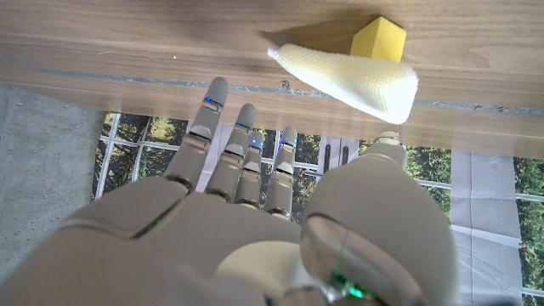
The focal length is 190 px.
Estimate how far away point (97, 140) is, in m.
0.590
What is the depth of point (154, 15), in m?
0.151
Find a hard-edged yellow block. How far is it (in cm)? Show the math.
Location: (379, 38)
Edges: (356, 34), (404, 42)
Size in pixels = √((404 - 356)² + (42 - 34)²) = 49 px
True size ≈ 3.2 cm
Distance from the camera = focal length · true size / size in pixels = 190 · 3.2 / 49 = 12.4 cm
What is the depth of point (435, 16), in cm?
12.0
